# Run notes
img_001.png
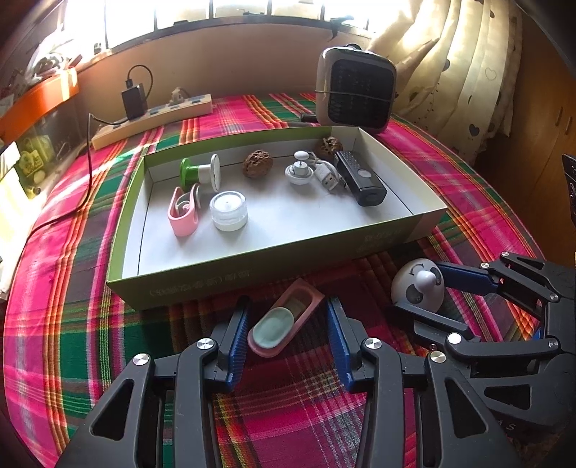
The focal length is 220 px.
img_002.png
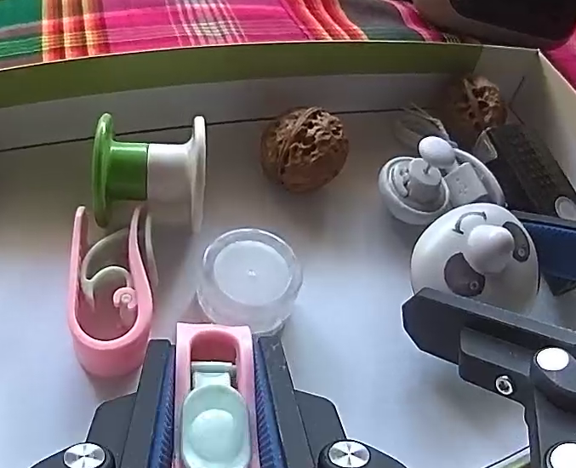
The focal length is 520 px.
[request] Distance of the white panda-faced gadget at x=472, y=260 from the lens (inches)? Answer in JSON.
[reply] {"value_in": 5.6}
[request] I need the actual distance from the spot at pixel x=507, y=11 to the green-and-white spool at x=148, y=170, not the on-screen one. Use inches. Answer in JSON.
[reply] {"value_in": 9.2}
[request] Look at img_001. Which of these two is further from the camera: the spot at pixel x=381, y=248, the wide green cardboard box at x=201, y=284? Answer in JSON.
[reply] {"value": "spot at pixel x=381, y=248"}
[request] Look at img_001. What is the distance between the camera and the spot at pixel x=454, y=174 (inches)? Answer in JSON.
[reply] {"value_in": 10.5}
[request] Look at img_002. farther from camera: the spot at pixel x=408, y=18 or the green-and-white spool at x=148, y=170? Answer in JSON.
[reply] {"value": "spot at pixel x=408, y=18"}
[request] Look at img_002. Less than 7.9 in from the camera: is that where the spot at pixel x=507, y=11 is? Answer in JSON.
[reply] {"value": false}
